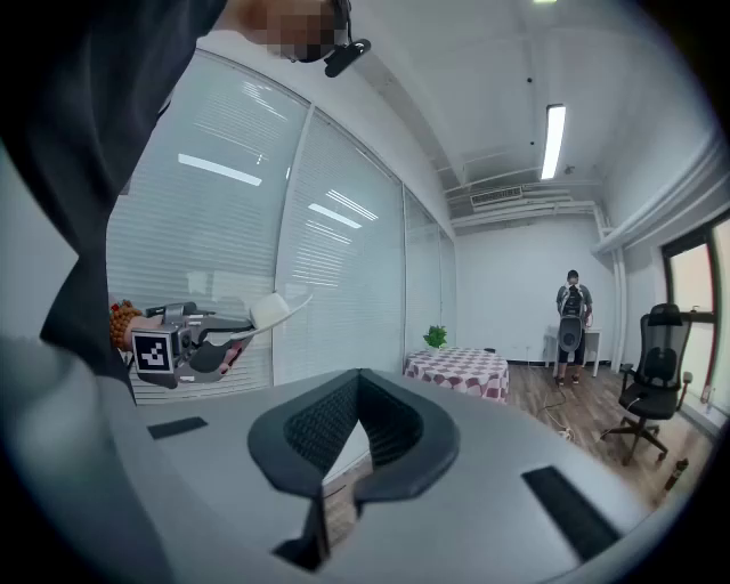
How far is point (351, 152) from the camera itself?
3.547ft

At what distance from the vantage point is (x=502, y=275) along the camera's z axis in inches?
109.38

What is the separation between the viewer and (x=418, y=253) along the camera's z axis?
5.775 ft

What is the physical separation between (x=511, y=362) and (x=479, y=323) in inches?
37.91

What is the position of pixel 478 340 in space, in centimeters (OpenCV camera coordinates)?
(218.0, 105.1, 291.3)

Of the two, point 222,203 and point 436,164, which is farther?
point 436,164

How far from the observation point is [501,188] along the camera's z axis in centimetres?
217.5

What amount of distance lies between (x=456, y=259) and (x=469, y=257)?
0.868 feet

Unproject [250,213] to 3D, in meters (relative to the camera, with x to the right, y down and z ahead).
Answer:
(-0.466, -0.293, 0.589)

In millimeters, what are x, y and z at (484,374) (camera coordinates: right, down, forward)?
(744, 557, 890)

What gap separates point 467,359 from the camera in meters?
1.199

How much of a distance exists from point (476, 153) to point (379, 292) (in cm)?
274.1

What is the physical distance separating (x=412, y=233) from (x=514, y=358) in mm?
3042

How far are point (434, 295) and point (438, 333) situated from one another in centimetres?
86.3

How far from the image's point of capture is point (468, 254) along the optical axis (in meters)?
3.234

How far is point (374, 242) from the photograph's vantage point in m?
1.208

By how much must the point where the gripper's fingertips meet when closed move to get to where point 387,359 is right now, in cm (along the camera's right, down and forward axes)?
(16.7, 50.2, 112.8)

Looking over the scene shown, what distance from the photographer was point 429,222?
2146 millimetres

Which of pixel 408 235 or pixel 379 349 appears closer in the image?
pixel 379 349

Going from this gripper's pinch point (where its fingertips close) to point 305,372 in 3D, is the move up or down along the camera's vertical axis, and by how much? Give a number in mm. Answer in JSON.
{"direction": "down", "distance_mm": 355}

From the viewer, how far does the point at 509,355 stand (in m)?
2.520

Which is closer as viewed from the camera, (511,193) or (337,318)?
(337,318)

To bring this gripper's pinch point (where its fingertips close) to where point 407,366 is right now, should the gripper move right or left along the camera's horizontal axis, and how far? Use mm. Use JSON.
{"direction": "right", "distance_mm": 339}

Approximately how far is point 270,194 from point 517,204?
3577mm

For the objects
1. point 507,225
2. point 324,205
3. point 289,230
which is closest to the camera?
point 289,230

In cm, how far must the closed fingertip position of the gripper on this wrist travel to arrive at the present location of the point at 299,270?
73.4

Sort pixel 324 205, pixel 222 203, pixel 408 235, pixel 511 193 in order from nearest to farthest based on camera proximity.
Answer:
pixel 222 203, pixel 324 205, pixel 408 235, pixel 511 193
